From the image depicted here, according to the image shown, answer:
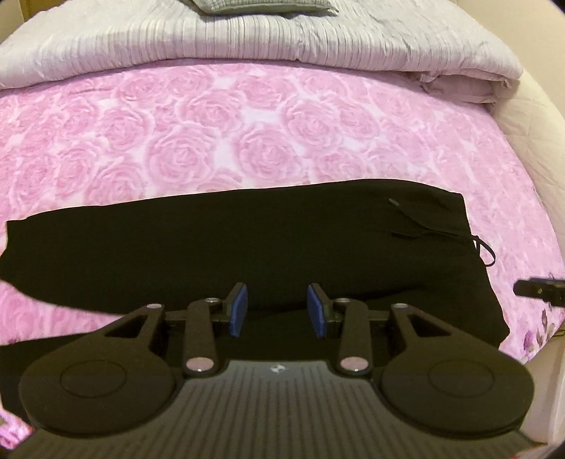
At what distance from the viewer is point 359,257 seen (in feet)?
1.241

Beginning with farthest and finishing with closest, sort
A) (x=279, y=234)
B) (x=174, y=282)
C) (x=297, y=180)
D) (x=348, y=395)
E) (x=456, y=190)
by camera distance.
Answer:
1. (x=456, y=190)
2. (x=297, y=180)
3. (x=279, y=234)
4. (x=174, y=282)
5. (x=348, y=395)

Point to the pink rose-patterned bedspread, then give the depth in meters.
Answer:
(211, 127), 0.476 meters

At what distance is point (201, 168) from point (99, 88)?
38.6cm

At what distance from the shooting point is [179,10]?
486 mm

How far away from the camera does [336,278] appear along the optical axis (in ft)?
1.154

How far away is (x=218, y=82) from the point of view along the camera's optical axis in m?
0.541

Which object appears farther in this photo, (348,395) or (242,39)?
(242,39)

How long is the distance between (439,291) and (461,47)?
78.7 centimetres

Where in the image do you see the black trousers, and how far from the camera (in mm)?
(247, 240), 362 mm

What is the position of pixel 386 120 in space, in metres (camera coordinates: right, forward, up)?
(0.286, 0.617, 0.279)

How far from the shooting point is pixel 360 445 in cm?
3.5

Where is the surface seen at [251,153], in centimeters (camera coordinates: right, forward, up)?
(-5.0, 46.8, 13.2)

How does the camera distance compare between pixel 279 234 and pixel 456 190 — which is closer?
pixel 279 234

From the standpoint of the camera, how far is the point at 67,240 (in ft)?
0.998

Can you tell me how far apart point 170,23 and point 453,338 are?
28.86 inches

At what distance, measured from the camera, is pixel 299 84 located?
59.8 cm

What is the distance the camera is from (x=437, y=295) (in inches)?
14.67

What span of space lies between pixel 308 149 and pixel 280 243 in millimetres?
228
